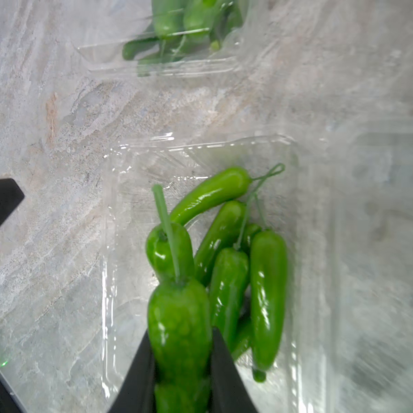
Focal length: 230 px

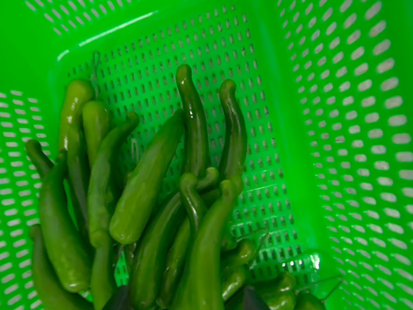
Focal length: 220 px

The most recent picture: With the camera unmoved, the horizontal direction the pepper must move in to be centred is right.
